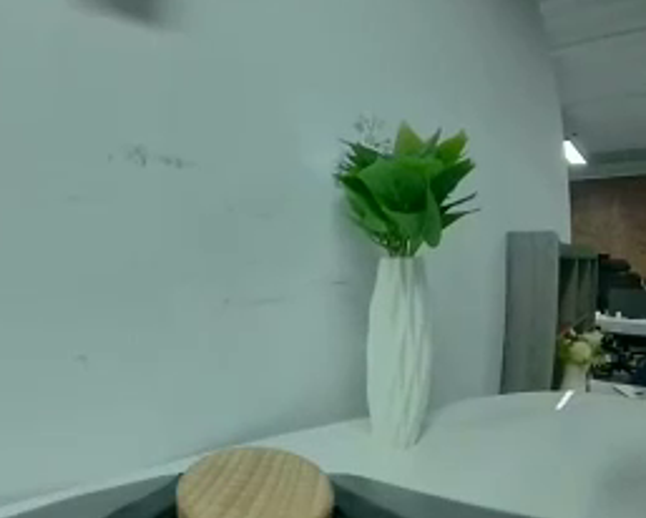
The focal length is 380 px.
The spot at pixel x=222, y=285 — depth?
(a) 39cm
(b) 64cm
(a) 39cm
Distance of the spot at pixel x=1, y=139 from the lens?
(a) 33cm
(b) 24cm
(b) 24cm
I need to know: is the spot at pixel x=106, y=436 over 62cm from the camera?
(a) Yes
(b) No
(b) No
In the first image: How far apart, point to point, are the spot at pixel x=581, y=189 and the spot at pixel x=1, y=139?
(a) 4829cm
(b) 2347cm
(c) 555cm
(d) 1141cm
(c) 555cm
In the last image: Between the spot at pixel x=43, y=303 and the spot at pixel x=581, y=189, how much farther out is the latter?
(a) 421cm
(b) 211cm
(a) 421cm
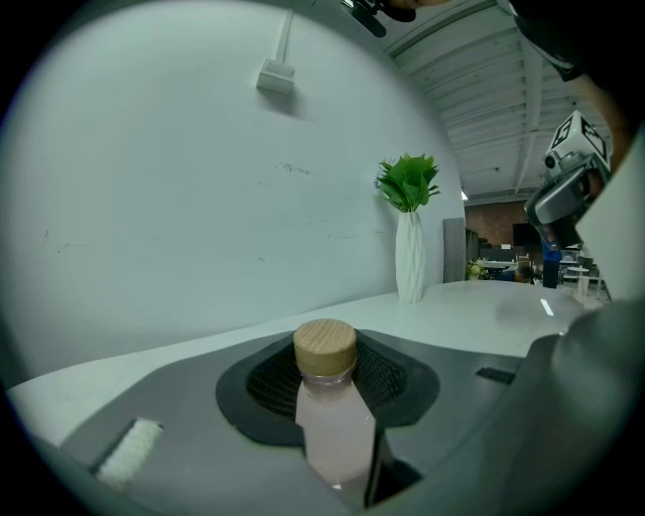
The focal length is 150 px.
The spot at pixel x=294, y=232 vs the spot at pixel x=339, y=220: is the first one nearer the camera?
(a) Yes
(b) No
(a) Yes
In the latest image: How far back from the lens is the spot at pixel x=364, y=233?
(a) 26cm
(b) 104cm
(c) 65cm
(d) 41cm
(d) 41cm
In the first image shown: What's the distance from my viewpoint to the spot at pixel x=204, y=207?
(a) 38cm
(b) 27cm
(a) 38cm
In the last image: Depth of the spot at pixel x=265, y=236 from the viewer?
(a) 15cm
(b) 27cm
(b) 27cm
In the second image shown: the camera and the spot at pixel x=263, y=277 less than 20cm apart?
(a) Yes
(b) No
(b) No
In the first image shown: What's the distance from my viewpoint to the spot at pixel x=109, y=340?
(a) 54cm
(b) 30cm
(b) 30cm
